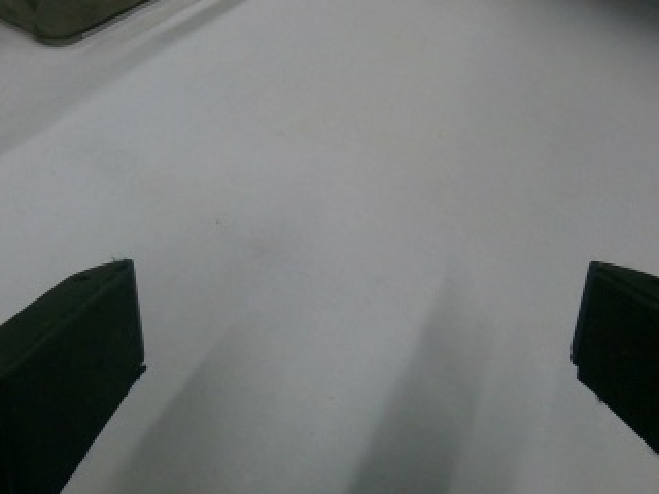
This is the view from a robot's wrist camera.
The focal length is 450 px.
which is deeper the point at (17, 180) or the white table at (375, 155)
white table at (375, 155)

